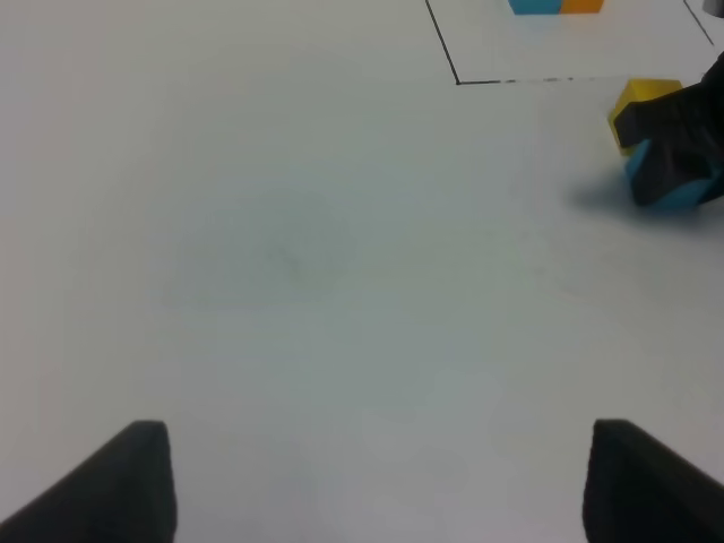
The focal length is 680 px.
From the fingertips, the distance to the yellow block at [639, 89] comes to 44.4 centimetres.
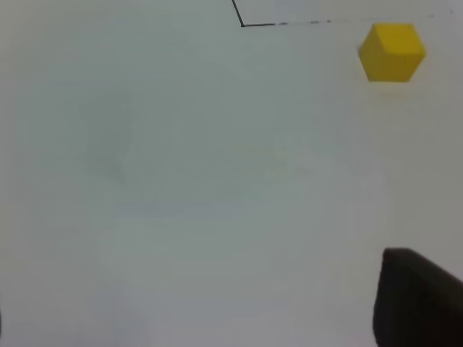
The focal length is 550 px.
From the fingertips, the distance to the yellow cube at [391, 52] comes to 43.1 centimetres.
